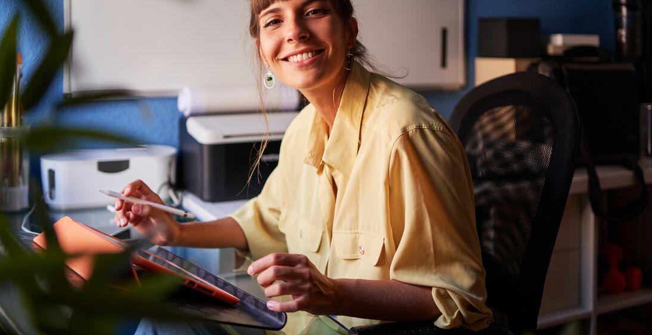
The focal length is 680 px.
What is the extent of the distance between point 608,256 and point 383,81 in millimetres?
1571

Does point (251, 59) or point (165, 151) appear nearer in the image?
point (251, 59)

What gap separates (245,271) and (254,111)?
903 millimetres

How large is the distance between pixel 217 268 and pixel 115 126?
993 millimetres

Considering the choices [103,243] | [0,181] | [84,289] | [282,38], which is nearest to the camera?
[84,289]

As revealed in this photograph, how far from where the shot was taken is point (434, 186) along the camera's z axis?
995 mm

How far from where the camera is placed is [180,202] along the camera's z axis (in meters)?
1.86

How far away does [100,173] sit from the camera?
68.4 inches

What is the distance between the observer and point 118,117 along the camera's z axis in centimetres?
191

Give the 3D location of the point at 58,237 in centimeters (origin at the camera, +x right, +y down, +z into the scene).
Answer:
(-10, 3, 24)

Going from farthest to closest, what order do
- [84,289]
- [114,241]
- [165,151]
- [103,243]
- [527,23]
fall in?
[527,23]
[165,151]
[114,241]
[103,243]
[84,289]

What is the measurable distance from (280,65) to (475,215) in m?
0.44

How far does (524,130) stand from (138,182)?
71 cm

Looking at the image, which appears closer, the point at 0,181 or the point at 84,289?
the point at 84,289

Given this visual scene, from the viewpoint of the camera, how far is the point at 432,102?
8.02 ft

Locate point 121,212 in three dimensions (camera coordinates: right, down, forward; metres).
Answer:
(-0.38, 0.08, 1.24)

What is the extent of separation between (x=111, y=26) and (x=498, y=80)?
3.59ft

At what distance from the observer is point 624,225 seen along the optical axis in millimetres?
2449

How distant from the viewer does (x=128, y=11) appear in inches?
73.3

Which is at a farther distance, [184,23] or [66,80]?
[184,23]

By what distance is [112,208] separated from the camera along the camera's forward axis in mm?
1636

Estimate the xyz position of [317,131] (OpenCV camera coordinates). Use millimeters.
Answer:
(-15, -69, 1286)

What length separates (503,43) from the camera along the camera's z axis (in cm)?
234
